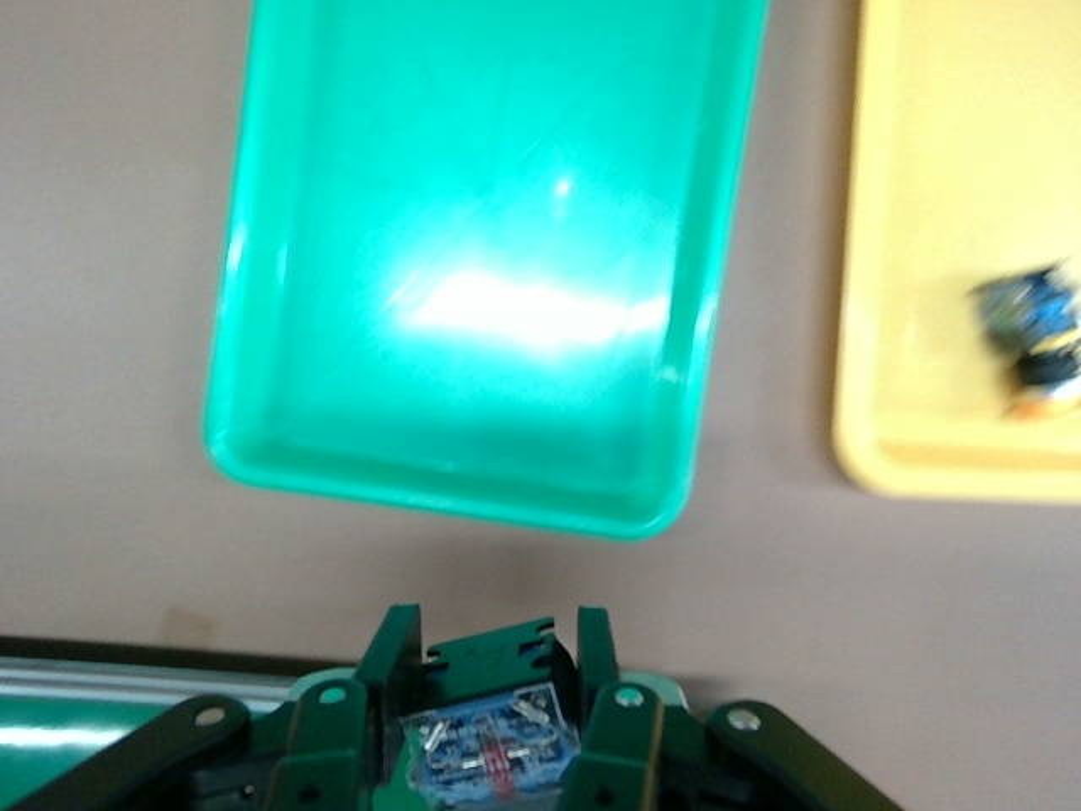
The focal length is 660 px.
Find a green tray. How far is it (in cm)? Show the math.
Pixel: (485, 190)
Opposite edges: (233, 213), (720, 272)
Size in pixels = sqrt((720 - 233)^2 + (272 - 213)^2) = 491 px
Actual size: about 25.0 cm
Depth = focal length * actual size / size in pixels = 660 * 25.0 / 491 = 33.6 cm
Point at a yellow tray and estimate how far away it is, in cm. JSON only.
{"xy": [966, 152], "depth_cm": 35.3}
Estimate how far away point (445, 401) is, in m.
0.36
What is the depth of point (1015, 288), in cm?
33.3
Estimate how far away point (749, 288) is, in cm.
35.7
